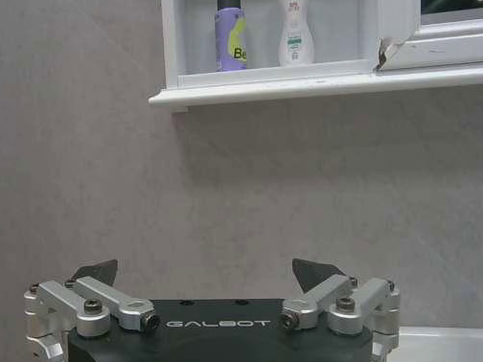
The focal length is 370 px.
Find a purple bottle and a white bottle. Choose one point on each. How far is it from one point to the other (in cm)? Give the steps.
Purple bottle: pixel (231, 31), depth ~ 51.7 cm
White bottle: pixel (296, 15), depth ~ 50.2 cm
Difference in the image plane ~ 8.8 cm
Depth difference = 51.7 - 50.2 = 1.5 cm
Straight-line distance = sqrt(difference in the image plane**2 + depth difference**2) = sqrt(8.8**2 + 1.5**2) = 8.9 cm
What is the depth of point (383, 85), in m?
0.455
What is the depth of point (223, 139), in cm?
59.9
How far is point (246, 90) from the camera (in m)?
0.483
